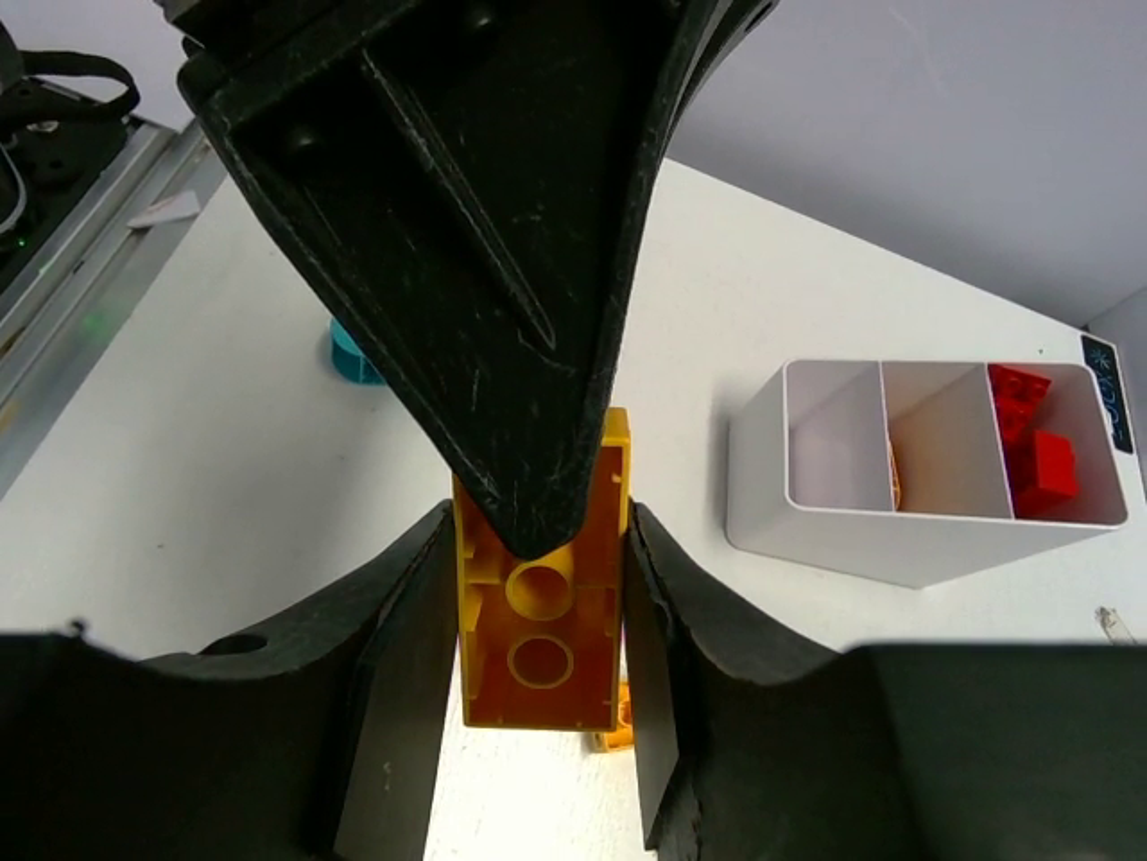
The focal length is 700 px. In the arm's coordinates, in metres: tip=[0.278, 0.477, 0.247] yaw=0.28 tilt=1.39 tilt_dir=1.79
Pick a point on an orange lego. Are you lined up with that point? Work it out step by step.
Orange lego: pixel (540, 619)
Going straight down, the gripper lands at: (544, 519)
Offset right in the image ≈ -0.003 m
Offset up in the image ≈ -0.023 m
Image right, in the arm's axes = (cos(yaw), sin(yaw)) = (cos(0.28), sin(0.28)) = (0.961, 0.276)
Image up, in the arm's axes = (-sin(yaw), cos(yaw)) = (-0.276, 0.961)
Move = offset right · image right + offset up · image up = -0.003 · (0.961, 0.276) + (-0.023) · (-0.276, 0.961) = (0.003, -0.023) m
New position = tip + move = (0.278, 0.477) + (0.003, -0.023) = (0.281, 0.454) m
Length of the move = √(0.003² + (-0.023)²) = 0.023 m
Lined up (within 0.02 m)? 0.023 ≥ 0.02, so no
